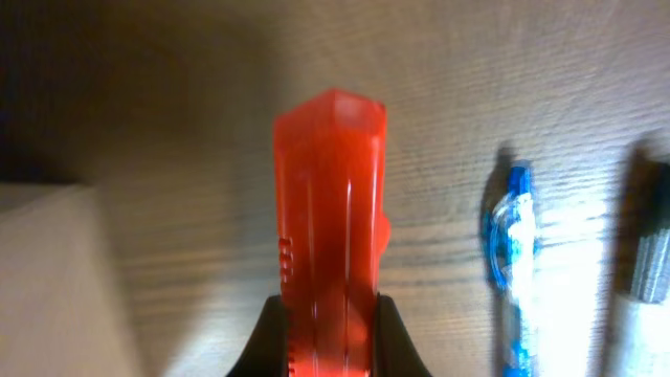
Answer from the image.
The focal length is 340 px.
Q: Is point (657, 139) more distant from the camera than 9 cm?
A: yes
Q: how far point (657, 139) from point (326, 207)
A: 11.5 cm
Q: How much distance separates the camera from point (226, 57)?
A: 12.2 cm
Q: What's the z-distance of point (179, 353) from the camera?
A: 18.2 cm
Q: What's the distance to point (512, 319) from the camera position?
A: 14.2 cm
Q: At what distance from the camera does point (574, 152) appear?
A: 11.5 cm
